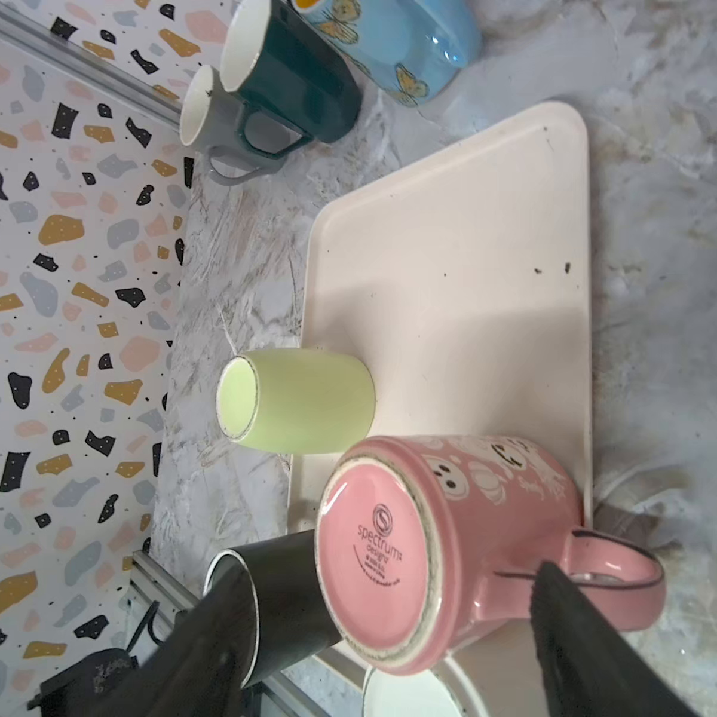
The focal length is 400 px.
Poking the light green mug at (295, 397) so it drifts toward the handle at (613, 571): left or right side, as the camera sees it? left
Which horizontal direction in the camera image points from the pink mug at (446, 514) toward the handle: left or right? right
Does the handle fall short of being as close to the camera as the light green mug at (295, 397)? no
If an ultrasonic sensor beside the lens pinged both, which echo would return first: the light green mug at (295, 397) or the pink mug at (446, 514)? the pink mug
Taking error as where the robot ended minus where it should be, in image x increasing rightward: if it should be at the pink mug at (446, 514) but ended at the light green mug at (295, 397), is the error positive or negative? negative
